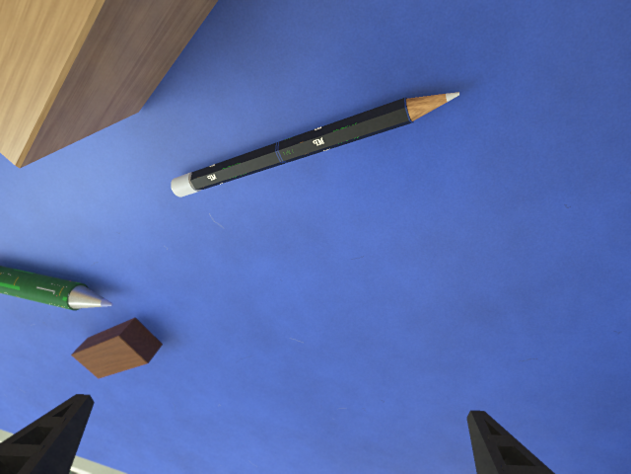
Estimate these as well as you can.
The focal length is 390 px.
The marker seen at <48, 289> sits 26 cm from the camera.
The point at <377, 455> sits 29 cm from the camera.
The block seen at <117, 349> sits 27 cm from the camera.
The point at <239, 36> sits 15 cm from the camera.
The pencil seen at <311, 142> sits 16 cm from the camera.
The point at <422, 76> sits 14 cm from the camera.
